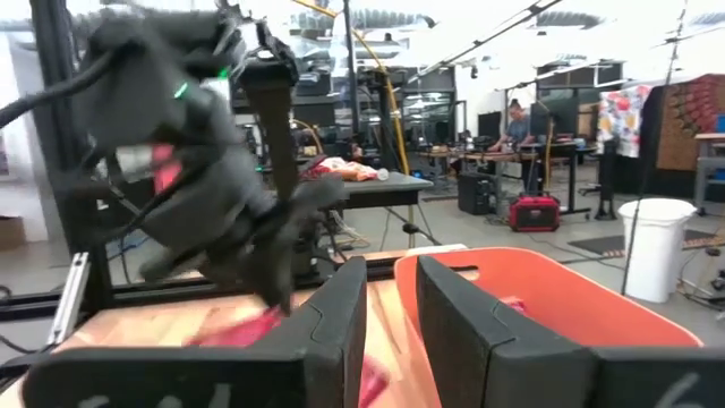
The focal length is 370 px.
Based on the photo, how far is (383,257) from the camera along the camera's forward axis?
741mm

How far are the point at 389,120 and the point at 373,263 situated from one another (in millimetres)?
793

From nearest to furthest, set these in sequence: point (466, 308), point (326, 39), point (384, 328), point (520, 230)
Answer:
1. point (466, 308)
2. point (384, 328)
3. point (520, 230)
4. point (326, 39)

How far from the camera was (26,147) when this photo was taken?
12.197 feet

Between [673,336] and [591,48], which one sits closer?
[673,336]

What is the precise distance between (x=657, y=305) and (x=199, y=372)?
2817 mm

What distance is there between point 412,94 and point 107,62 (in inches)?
206.06

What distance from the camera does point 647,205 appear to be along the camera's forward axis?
7.555 feet

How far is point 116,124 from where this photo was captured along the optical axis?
0.22 metres

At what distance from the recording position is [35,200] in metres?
3.85

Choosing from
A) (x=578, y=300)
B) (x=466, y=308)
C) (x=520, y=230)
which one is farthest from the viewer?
(x=520, y=230)

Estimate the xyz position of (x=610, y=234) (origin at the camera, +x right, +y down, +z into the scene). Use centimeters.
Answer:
(231.8, 26.5, 335.8)

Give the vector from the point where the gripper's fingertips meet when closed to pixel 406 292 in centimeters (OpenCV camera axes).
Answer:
(4.7, 9.0, 34.6)

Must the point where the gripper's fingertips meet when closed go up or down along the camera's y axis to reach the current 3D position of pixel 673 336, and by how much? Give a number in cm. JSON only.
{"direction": "down", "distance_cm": 8.2}

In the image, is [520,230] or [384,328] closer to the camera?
[384,328]

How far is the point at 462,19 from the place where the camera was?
464.6 centimetres

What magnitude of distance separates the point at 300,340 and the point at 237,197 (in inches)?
9.02

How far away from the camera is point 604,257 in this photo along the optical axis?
2841 millimetres

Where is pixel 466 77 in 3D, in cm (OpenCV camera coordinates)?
(148.3, -177.4, 507.5)

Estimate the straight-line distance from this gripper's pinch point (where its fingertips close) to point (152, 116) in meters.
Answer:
0.19

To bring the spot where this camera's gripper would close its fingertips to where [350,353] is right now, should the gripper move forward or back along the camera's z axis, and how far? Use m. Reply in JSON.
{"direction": "back", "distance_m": 0.035}

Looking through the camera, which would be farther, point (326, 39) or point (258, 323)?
point (326, 39)

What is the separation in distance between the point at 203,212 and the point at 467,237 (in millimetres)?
3492

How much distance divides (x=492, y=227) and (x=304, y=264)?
3.49 metres

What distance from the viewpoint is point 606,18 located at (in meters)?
4.56

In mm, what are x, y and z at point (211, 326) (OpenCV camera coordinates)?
(-224, 184, 551)

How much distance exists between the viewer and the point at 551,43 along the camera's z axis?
189.38 inches
